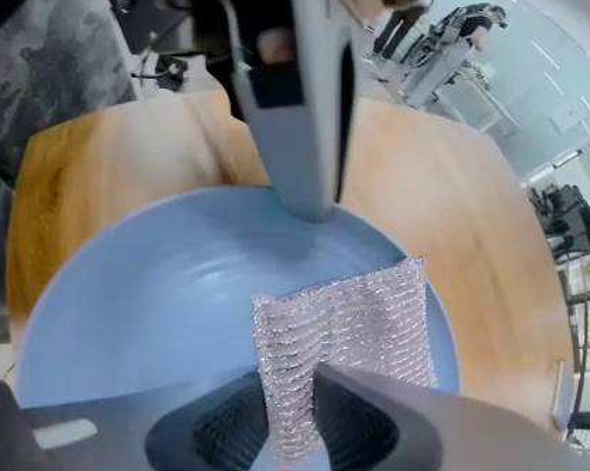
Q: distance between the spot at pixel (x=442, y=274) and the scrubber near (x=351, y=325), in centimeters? Roughly 13.3 centimeters.
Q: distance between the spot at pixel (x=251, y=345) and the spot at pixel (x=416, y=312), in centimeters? Roughly 9.9 centimeters.
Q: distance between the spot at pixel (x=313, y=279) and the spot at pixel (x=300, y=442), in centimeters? Roughly 9.2 centimeters.
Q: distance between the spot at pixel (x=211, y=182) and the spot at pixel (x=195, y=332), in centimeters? Roughly 10.0 centimeters.
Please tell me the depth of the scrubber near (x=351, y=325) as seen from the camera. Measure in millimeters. 106 millimeters, roughly.
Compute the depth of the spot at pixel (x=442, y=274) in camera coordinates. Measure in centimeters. 17.7 centimeters.
